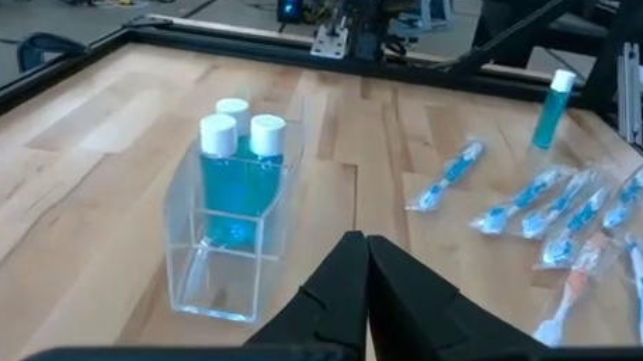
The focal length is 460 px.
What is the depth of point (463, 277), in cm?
30.6
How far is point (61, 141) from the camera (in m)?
0.38
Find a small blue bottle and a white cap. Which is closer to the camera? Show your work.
Small blue bottle: at (565, 77), depth ≈ 48.8 cm
White cap: at (218, 135), depth ≈ 26.9 cm
Depths: 26.9 < 48.8
Closer: white cap
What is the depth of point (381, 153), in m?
0.45
